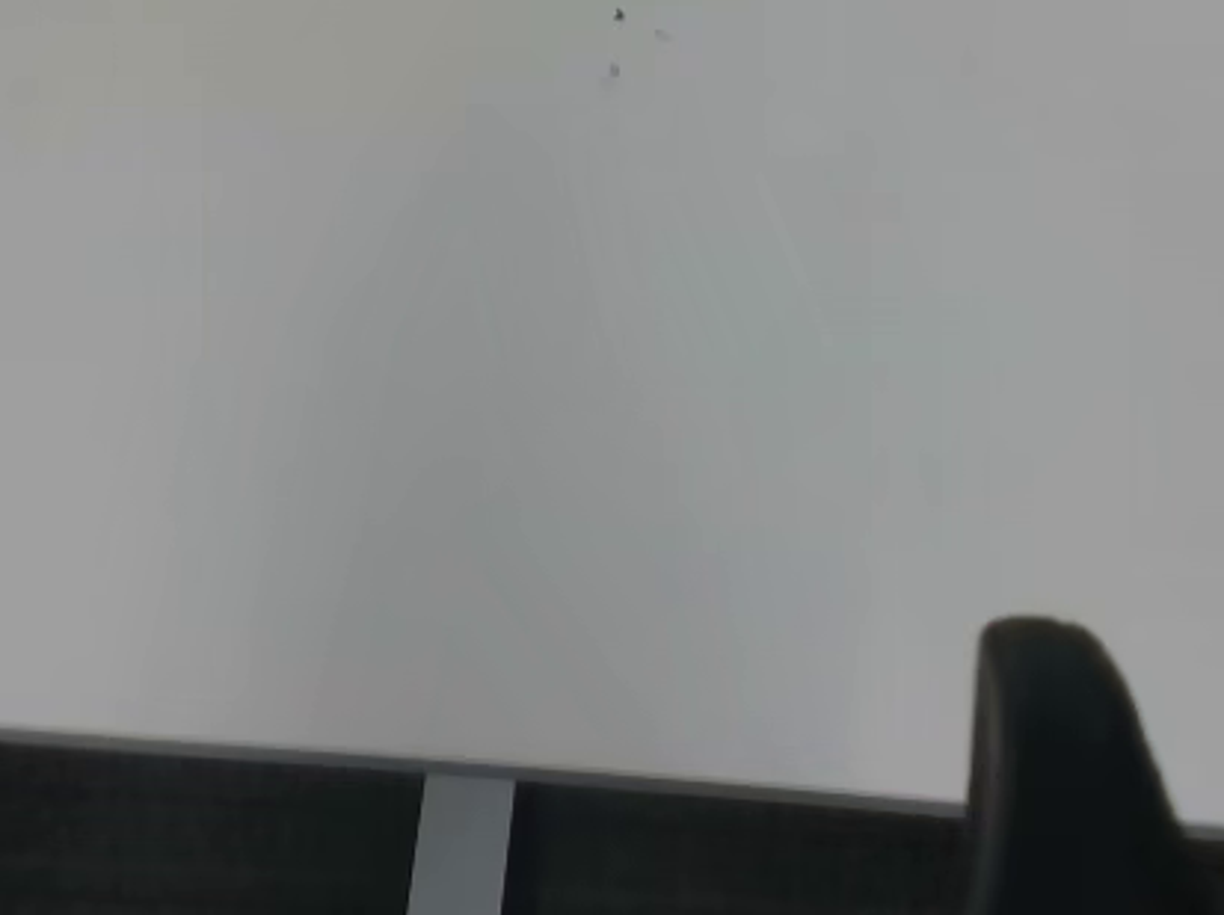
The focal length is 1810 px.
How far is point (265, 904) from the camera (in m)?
1.240
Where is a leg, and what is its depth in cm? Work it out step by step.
Location: (463, 907)
Edge pixels: (410, 896), (498, 906)
Apparent size = sqrt((498 - 410)**2 + (906 - 896)**2) = 89 px
Physical size ~ 6.0 cm
Distance = focal length * physical size / apparent size = 1810 * 6.0 / 89 = 122.0 cm
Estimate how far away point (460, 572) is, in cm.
48.8
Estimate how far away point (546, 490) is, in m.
0.498
